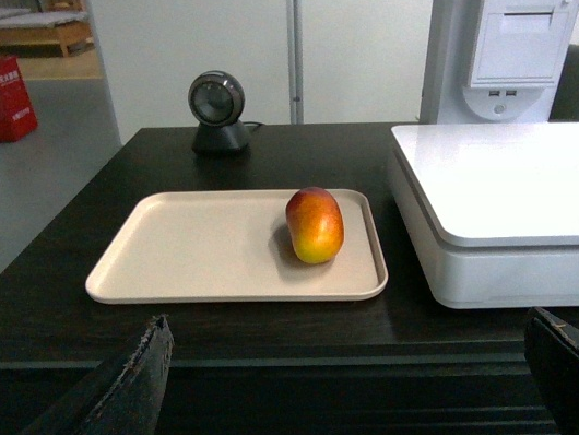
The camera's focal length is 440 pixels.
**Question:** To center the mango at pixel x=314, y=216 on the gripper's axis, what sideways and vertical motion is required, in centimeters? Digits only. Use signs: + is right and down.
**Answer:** [0.2, 15.6]

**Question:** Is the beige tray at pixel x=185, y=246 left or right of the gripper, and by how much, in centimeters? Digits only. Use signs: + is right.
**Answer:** -14.6

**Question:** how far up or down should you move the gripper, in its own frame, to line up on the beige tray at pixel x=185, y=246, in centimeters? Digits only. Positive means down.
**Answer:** 21.1

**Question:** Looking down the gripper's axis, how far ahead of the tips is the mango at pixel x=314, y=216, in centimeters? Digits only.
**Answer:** 32.1

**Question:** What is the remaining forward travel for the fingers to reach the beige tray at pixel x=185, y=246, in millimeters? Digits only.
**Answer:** 351

